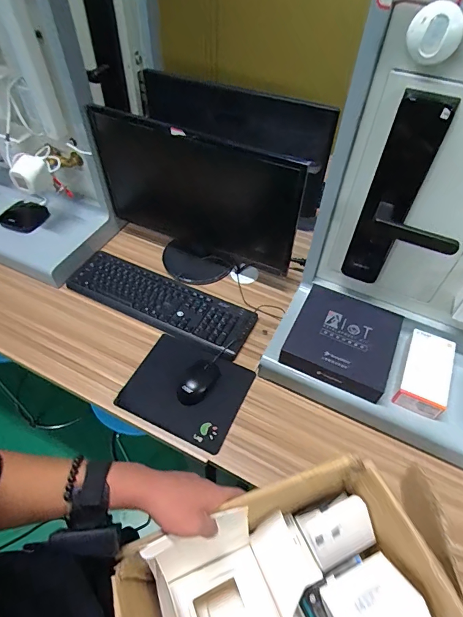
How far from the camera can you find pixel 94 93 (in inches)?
37.76

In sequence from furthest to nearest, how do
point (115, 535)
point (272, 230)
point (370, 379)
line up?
point (272, 230), point (370, 379), point (115, 535)

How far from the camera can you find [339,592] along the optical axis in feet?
1.53

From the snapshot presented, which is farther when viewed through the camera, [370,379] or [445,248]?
[370,379]

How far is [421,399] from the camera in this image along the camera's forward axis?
69.4 centimetres

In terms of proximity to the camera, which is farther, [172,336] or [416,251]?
[172,336]

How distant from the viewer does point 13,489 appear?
368 millimetres

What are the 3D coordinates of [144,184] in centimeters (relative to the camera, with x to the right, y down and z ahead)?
(-22.7, -32.2, 97.9)

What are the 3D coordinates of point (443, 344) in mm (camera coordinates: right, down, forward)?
(426, 73, 759)

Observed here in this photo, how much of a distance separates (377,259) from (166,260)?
22.52 inches

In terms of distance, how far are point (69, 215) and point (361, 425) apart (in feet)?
2.99

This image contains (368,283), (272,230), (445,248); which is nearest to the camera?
(445,248)

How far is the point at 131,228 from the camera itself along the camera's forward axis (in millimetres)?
1105

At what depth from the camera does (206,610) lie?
21.05 inches

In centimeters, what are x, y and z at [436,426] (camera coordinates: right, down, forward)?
(38.6, 22.3, 71.0)

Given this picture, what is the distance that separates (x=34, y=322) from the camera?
2.969 ft

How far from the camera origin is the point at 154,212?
1075mm

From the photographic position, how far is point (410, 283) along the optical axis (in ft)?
2.60

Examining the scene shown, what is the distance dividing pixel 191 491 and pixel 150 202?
0.81 m

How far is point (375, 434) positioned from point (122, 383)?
52.9 cm

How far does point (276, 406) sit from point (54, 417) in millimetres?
1193

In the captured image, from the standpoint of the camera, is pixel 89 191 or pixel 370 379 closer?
pixel 370 379

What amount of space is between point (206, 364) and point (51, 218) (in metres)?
0.61
